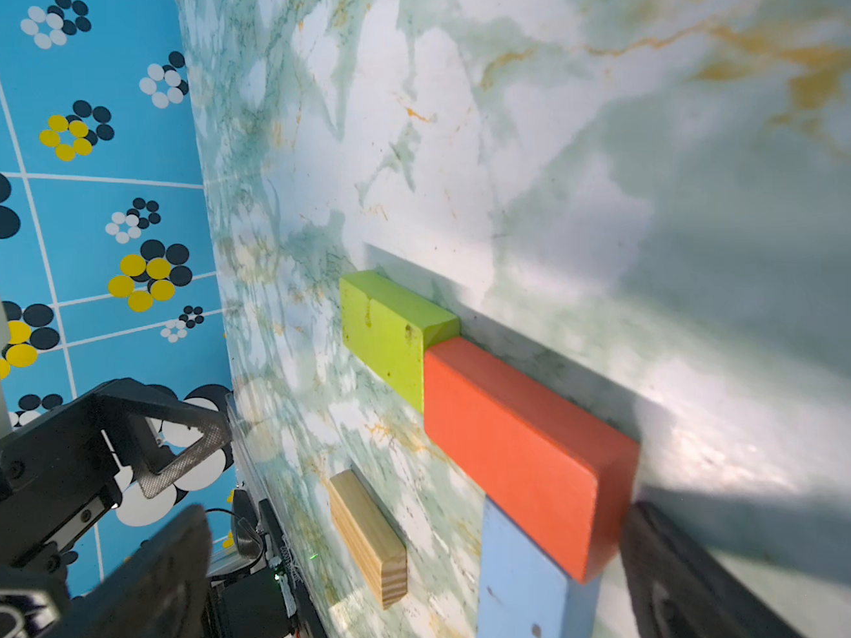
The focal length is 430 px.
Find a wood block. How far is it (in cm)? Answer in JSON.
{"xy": [545, 458], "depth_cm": 9.3}
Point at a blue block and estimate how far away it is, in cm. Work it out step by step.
Location: (536, 608)
Edge pixels: (479, 587), (598, 594)
Span in the image = sqrt((598 - 479)**2 + (594 - 587)**2) = 119 px
Physical span ~ 3.2 cm
Depth = focal length * physical span / span in the image = 430 * 3.2 / 119 = 11.6 cm
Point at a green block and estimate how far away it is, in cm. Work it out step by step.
Location: (394, 323)
Edge pixels: (370, 367), (409, 291)
Span in the image = sqrt((409 - 370)**2 + (367 - 291)**2) = 85 px
Physical span ~ 3.0 cm
Depth = focal length * physical span / span in the image = 430 * 3.0 / 85 = 15.2 cm
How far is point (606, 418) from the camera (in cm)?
9.7
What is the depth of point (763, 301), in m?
0.070
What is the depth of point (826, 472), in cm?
6.6
